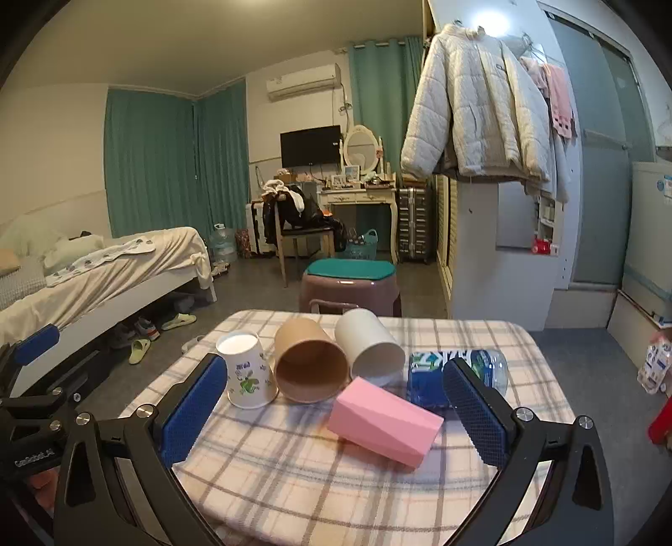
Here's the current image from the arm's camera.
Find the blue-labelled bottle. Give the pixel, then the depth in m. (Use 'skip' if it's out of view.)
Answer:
<428, 381>, 0.24 m
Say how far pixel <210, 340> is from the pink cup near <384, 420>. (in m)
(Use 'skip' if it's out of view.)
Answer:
0.36 m
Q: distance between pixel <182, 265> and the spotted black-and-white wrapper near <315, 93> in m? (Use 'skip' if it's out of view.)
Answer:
skip
